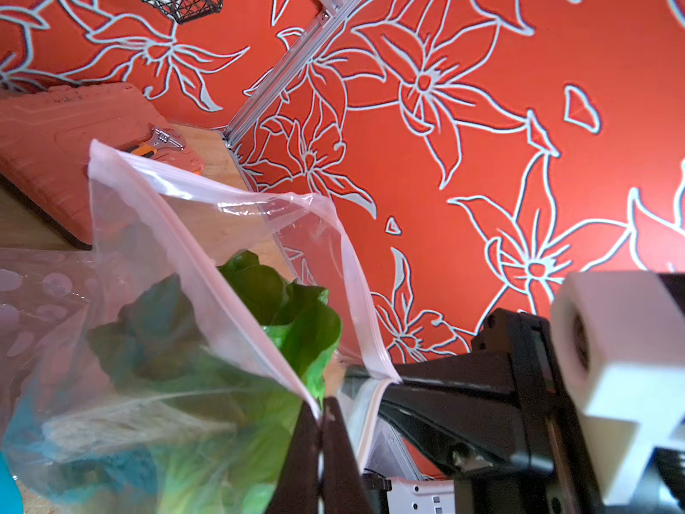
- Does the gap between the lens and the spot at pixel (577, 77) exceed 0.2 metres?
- yes
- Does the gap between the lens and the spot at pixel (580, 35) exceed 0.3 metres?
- yes
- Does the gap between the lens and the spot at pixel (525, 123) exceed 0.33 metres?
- yes
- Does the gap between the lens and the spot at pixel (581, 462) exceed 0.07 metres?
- yes
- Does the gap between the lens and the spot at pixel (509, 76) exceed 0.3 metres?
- yes
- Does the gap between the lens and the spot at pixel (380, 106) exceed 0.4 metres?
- yes
